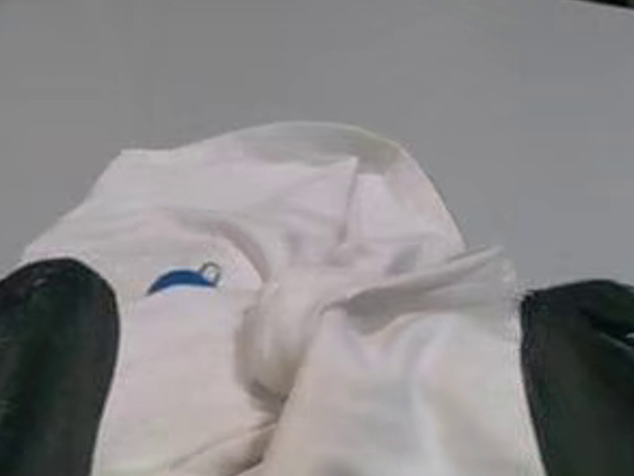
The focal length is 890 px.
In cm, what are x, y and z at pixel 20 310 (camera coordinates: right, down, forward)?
(-2.8, 0.7, 8.2)

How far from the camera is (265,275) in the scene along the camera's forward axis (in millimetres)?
286

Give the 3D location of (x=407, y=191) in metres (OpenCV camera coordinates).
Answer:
(0.036, -0.018, 0.364)

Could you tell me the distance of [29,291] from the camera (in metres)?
0.086

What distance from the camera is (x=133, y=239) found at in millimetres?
342

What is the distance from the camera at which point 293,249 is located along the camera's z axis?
0.971 ft

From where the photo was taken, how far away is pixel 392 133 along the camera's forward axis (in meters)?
0.418

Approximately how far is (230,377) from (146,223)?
5.96 inches

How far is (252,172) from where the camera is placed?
38.4 centimetres

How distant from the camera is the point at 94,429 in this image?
85 mm

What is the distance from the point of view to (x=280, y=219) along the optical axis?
0.324 m

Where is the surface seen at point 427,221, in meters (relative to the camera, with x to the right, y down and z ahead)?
(0.042, -0.006, 0.347)

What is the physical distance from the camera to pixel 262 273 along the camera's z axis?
0.288 m
